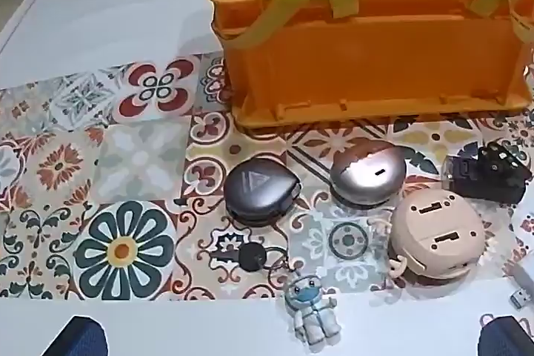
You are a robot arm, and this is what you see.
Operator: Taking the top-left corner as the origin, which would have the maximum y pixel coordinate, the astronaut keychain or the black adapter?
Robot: the astronaut keychain
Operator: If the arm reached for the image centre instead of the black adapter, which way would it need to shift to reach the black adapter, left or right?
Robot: right
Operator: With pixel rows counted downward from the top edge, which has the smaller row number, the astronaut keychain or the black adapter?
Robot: the black adapter
